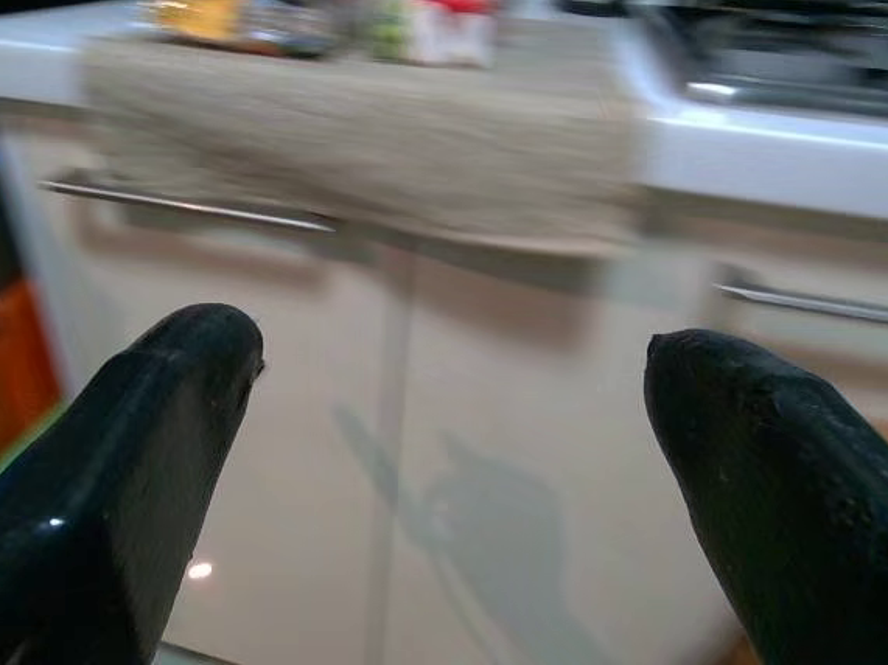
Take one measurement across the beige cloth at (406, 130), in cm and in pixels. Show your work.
True span ~ 32.7 cm
Edges: (92, 115), (637, 142)
Apparent span = sqrt((637 - 92)**2 + (142 - 115)**2) = 546 px
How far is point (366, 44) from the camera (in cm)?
39.3
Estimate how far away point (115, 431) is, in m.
0.064
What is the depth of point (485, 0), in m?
0.369
